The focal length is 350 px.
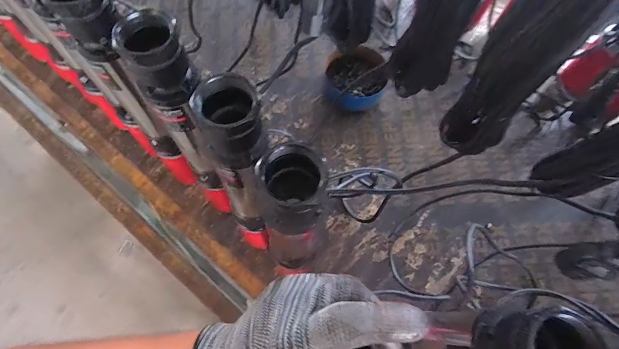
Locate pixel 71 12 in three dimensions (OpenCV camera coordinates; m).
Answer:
(-0.224, -0.152, 0.331)

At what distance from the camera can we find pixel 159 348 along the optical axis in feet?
0.892

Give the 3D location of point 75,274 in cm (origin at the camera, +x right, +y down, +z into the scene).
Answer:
(-91.6, 38.9, 137.9)

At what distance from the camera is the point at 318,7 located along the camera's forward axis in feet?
0.836

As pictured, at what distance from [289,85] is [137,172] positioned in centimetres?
38.4

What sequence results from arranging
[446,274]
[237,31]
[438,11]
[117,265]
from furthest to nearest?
1. [117,265]
2. [237,31]
3. [446,274]
4. [438,11]

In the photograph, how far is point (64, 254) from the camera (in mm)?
1397

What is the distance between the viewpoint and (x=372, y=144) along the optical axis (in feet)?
2.564

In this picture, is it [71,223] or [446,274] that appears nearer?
[446,274]

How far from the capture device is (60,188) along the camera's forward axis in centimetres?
149.1

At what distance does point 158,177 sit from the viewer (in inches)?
28.58

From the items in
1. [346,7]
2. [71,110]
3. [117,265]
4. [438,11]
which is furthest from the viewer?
[117,265]

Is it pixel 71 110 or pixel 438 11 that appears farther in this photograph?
pixel 71 110

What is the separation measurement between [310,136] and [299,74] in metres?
0.169

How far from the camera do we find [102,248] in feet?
4.644

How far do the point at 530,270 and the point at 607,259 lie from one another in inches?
22.40

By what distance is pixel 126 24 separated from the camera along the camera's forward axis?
31.8 centimetres

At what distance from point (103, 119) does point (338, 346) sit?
2.500 ft

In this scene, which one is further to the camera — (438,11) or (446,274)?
(446,274)

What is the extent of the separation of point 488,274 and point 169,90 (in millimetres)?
661

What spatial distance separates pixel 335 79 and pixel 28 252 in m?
1.412

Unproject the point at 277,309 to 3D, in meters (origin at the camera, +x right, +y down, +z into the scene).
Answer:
(-0.020, 0.084, 0.218)

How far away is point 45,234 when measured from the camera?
1429mm
